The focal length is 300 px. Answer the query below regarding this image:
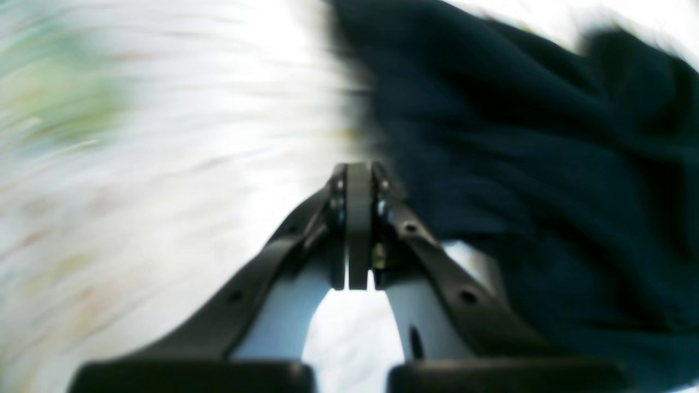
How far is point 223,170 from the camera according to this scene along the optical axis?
0.612 ft

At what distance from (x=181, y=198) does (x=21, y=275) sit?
8.6cm

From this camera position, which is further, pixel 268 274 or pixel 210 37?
pixel 210 37

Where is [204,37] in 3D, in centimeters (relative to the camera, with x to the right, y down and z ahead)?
(-11.1, -12.0, 21.7)

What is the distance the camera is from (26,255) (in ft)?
0.512

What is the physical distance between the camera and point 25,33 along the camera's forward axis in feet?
0.659

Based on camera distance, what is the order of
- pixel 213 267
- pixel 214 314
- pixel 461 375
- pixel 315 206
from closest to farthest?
pixel 461 375 < pixel 214 314 < pixel 315 206 < pixel 213 267

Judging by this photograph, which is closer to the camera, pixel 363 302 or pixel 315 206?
pixel 315 206

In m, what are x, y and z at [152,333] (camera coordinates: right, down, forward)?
(-0.106, 0.070, 0.154)

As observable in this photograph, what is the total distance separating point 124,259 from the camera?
163mm

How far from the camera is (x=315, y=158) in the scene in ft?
0.651

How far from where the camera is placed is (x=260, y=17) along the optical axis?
230mm

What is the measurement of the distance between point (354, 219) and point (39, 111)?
223mm

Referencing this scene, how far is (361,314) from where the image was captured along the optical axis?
172mm

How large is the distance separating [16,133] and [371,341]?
0.811 ft

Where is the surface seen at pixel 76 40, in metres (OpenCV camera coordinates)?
(-0.195, -0.111, 0.203)

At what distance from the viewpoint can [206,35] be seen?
218mm

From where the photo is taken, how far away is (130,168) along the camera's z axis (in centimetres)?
17.9

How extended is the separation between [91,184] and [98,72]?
0.271ft

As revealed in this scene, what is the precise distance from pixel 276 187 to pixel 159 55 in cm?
13.0

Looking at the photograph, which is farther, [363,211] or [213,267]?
[213,267]

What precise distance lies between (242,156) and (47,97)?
130 millimetres

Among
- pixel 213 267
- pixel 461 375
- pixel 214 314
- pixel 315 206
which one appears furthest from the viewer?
pixel 213 267
